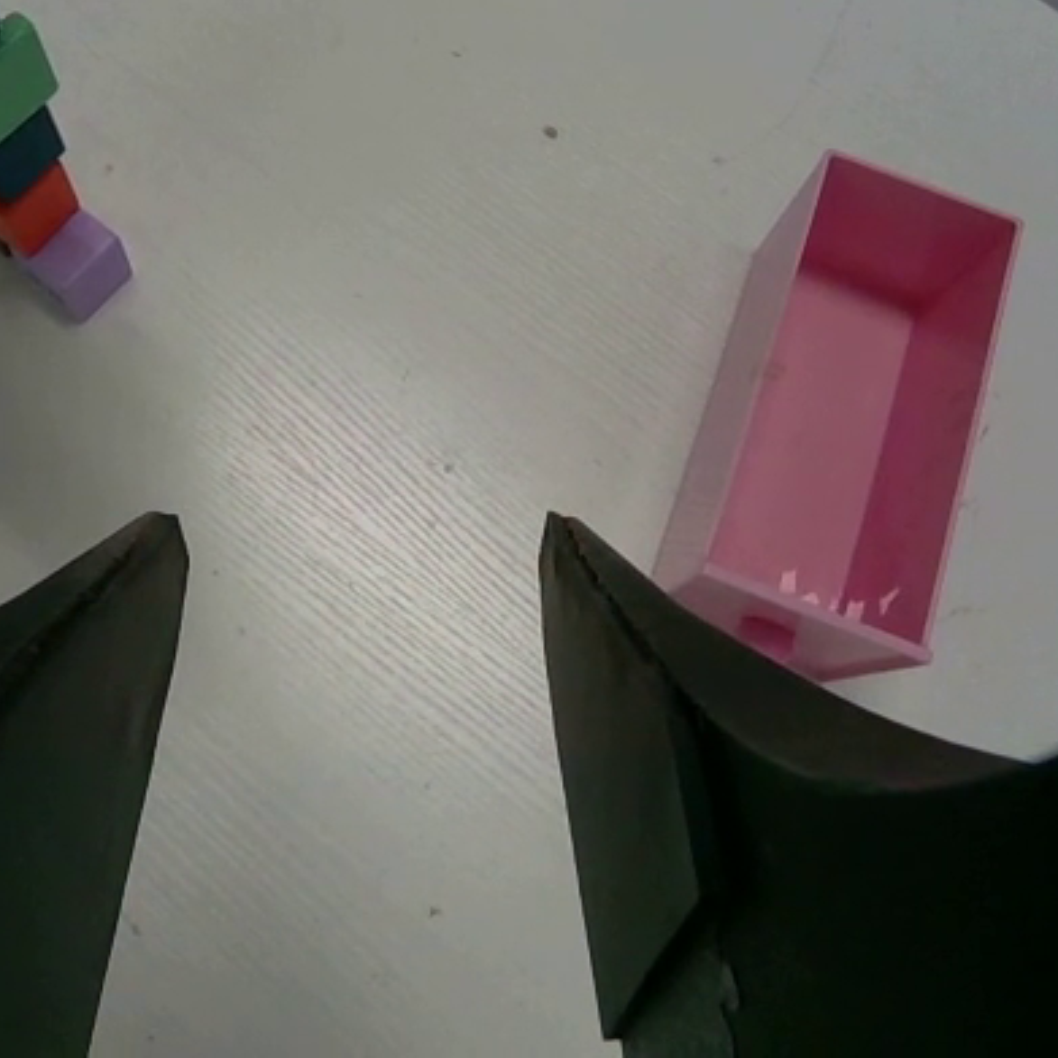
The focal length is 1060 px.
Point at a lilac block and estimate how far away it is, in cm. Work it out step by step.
Location: (77, 266)
Edge pixels: (49, 293), (112, 234)
Size in the image = sqrt((112 - 49)**2 + (293 - 234)**2) = 86 px
Real size ~ 3.2 cm
Distance from the camera = focal length * real size / size in the image = 1060 * 3.2 / 86 = 39.4 cm
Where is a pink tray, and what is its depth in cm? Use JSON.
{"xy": [818, 504], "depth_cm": 40.9}
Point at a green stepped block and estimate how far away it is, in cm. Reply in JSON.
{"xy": [6, 85], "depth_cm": 30.9}
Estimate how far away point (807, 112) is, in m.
0.469
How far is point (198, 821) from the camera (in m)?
0.360
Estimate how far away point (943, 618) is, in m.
0.398
